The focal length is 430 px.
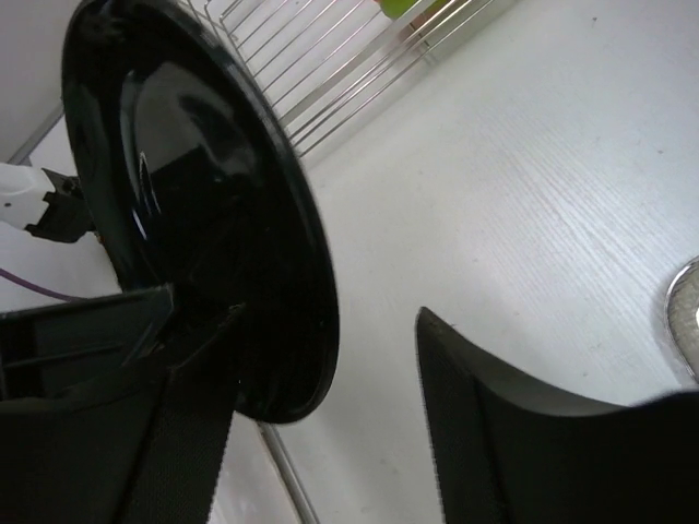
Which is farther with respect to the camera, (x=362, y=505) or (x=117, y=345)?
(x=362, y=505)

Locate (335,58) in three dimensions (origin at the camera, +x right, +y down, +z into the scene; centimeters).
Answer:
(-1.8, -27.0, 54.6)

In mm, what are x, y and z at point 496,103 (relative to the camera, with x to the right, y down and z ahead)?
(155, -175, 450)

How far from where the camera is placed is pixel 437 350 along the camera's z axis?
11.6 centimetres

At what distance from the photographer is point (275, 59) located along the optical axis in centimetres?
58.7

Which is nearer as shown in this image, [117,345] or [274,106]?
[117,345]

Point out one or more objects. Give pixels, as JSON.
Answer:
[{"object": "black plate", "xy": [208, 218]}]

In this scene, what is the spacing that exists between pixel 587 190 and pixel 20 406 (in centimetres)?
44.6

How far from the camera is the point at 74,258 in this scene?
2.294 ft

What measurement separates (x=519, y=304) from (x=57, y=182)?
54.5 cm

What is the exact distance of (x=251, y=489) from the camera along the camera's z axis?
499mm

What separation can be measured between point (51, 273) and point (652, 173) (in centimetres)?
85.6

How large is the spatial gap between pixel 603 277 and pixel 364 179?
26.8cm

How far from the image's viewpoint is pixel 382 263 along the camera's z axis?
476 millimetres

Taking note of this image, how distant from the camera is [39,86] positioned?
0.752m

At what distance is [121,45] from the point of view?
5.30 inches

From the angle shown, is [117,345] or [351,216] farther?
[351,216]

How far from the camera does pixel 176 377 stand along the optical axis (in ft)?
0.290
